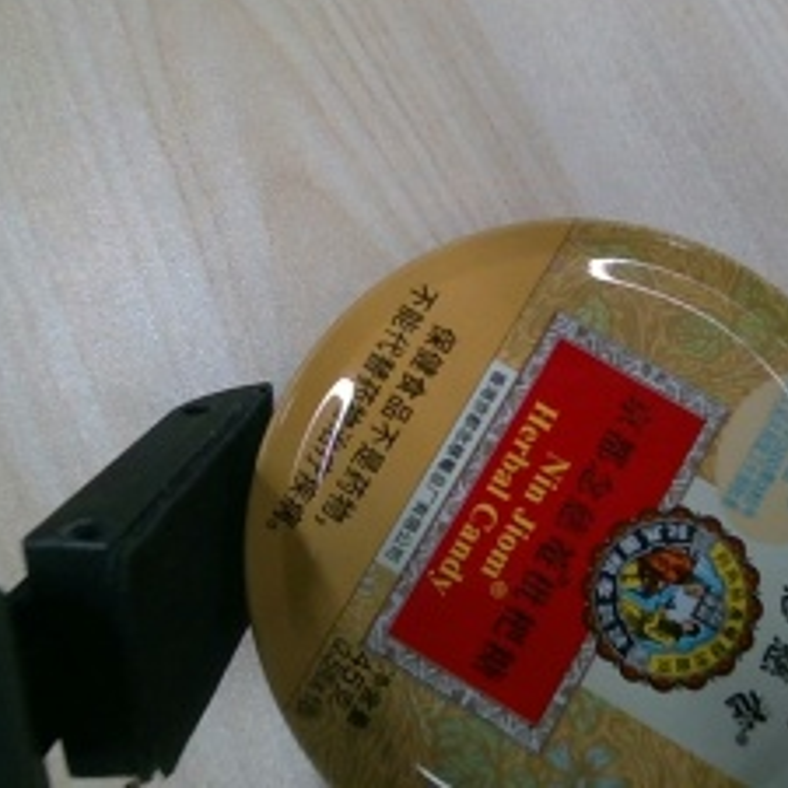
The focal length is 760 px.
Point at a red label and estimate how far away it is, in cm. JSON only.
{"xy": [586, 460], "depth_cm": 8.1}
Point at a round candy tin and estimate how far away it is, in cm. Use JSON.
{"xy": [576, 537], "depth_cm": 8.0}
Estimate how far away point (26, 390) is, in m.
0.106
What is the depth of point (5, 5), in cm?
11.4
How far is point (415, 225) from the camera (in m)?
0.109
